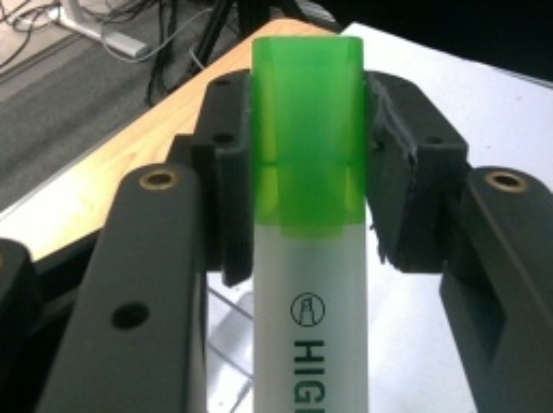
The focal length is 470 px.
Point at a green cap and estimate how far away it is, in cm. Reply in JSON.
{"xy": [308, 67], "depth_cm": 10.1}
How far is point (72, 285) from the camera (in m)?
0.076
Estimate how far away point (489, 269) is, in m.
0.068
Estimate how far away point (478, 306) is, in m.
0.075
